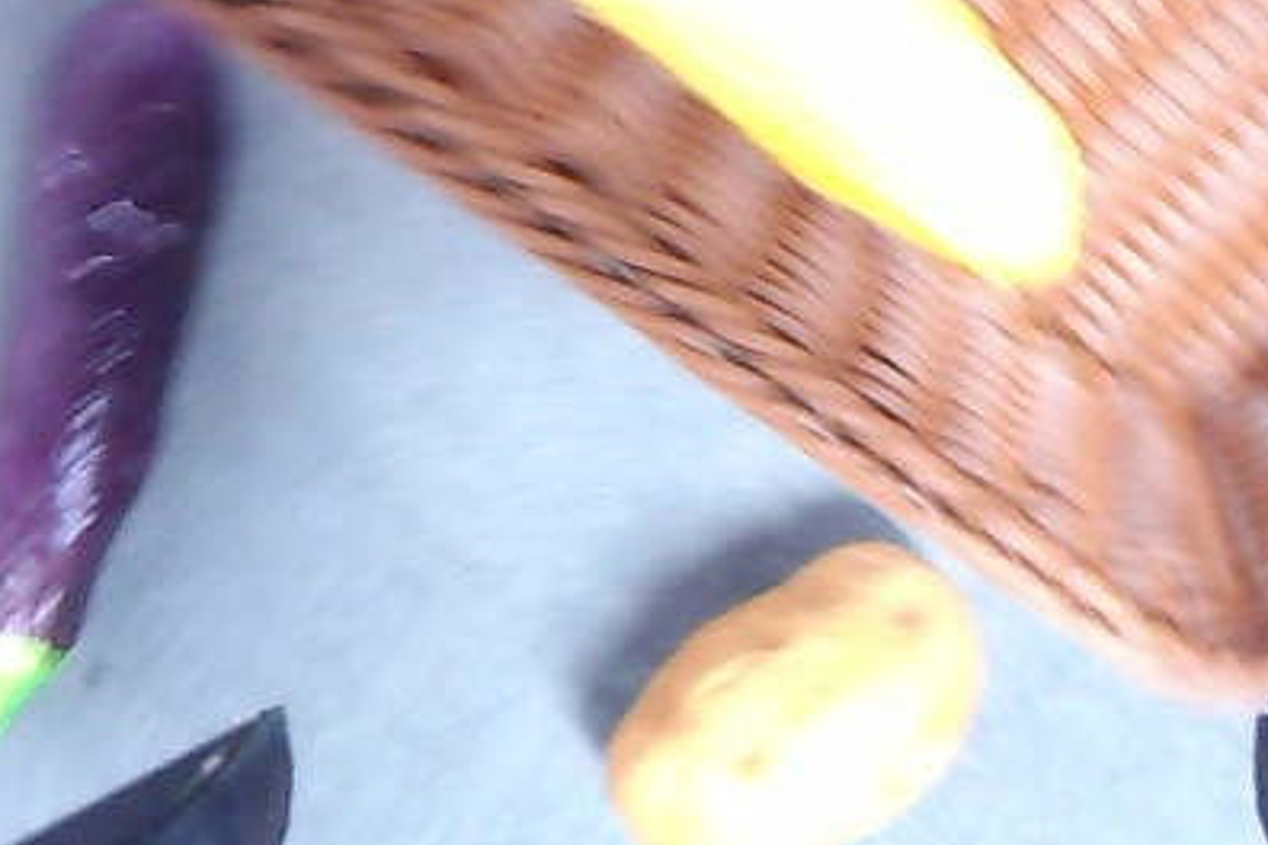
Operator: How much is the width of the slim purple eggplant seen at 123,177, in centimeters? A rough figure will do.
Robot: Around 4 centimeters across.
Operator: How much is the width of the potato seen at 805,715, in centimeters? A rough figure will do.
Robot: Around 6 centimeters across.
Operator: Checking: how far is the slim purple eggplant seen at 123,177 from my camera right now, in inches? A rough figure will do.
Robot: Its depth is about 13 inches.
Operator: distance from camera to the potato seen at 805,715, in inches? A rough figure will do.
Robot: The camera is 13 inches from the potato seen at 805,715.
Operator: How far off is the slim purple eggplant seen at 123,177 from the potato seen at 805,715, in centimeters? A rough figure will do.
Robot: approx 19 centimeters
